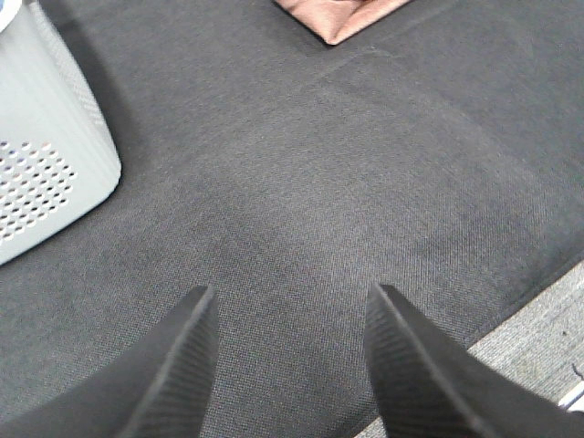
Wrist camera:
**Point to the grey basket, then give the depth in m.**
[46, 174], 0.360 m

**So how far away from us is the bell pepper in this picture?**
I don't see the bell pepper anywhere in the frame.

